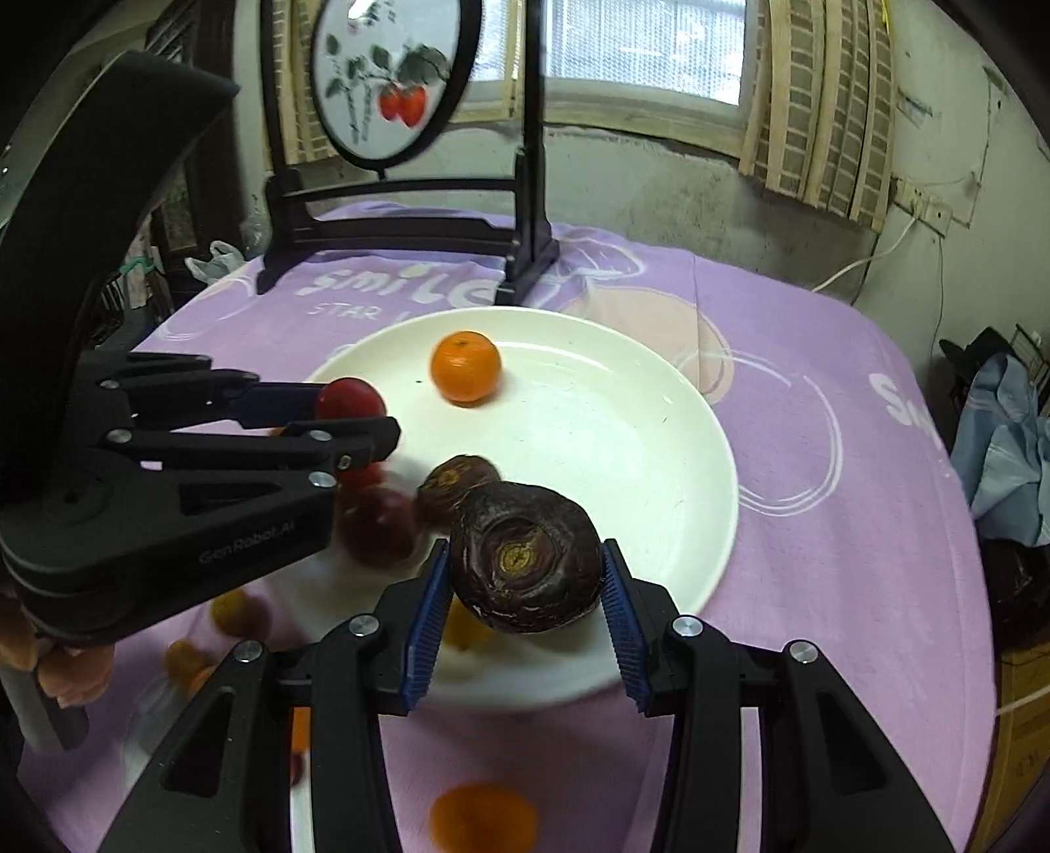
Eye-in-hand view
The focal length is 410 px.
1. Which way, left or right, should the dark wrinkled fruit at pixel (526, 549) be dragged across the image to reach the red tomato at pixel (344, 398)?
Left.
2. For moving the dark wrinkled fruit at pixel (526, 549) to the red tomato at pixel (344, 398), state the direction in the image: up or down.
Up.
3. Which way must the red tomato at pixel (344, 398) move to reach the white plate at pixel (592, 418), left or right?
Right.
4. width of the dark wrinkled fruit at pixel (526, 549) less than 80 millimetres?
Yes.
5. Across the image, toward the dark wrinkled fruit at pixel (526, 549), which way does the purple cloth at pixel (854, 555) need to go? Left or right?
Left.
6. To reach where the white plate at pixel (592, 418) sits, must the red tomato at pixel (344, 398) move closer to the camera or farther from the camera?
Farther.
